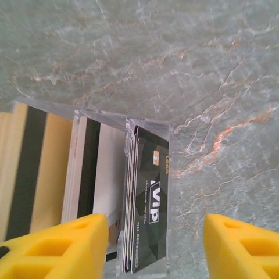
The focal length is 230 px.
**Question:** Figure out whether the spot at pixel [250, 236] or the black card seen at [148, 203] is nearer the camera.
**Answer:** The spot at pixel [250, 236].

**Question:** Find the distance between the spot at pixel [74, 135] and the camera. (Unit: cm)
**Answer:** 14.0 centimetres.

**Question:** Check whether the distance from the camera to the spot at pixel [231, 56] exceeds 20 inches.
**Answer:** No.

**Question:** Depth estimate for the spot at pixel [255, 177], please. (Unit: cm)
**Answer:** 21.8 centimetres.

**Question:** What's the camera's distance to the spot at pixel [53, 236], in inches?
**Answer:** 2.8 inches.

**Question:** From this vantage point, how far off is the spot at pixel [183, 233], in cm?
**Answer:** 19.5 centimetres.

